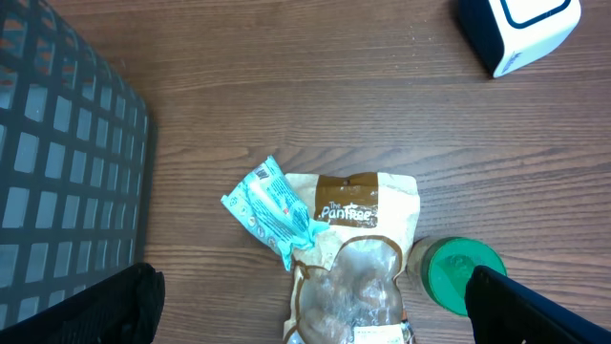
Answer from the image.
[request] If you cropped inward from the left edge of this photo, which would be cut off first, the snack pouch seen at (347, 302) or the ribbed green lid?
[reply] The snack pouch.
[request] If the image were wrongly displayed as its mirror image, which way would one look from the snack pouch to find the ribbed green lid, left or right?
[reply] Left.
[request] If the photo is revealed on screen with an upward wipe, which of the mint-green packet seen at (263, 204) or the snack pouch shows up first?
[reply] The snack pouch.
